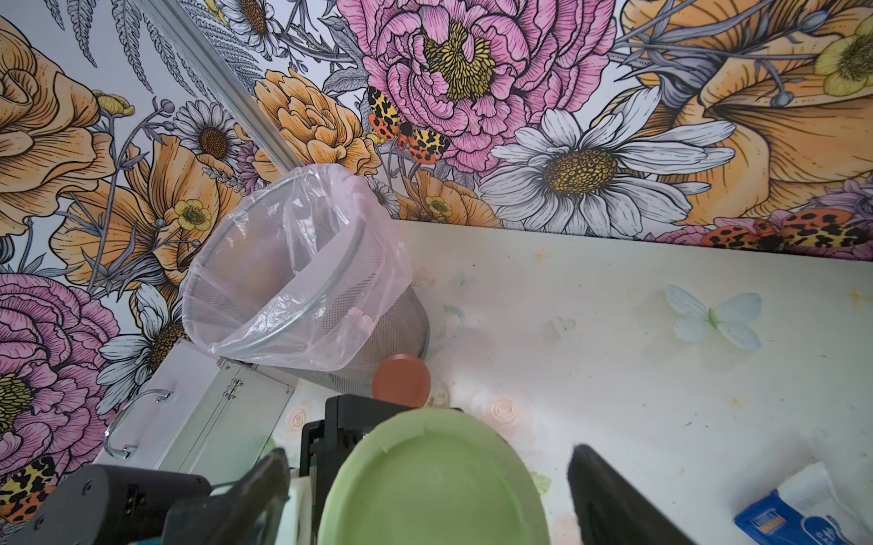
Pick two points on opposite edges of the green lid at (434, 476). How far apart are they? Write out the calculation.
Physical span ≈ 6.9 cm
Edges: (337, 476), (529, 476)
Span in pixels = 529 - 337 = 192 px
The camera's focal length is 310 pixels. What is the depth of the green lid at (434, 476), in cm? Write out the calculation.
Depth = focal length * physical span / span in pixels = 310 * 6.9 / 192 = 11.1 cm
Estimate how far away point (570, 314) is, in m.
0.49
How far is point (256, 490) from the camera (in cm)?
7.4
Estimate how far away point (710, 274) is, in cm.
44.9
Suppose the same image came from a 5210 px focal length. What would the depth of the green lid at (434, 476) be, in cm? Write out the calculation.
Depth = focal length * physical span / span in pixels = 5210 * 6.9 / 192 = 187.2 cm
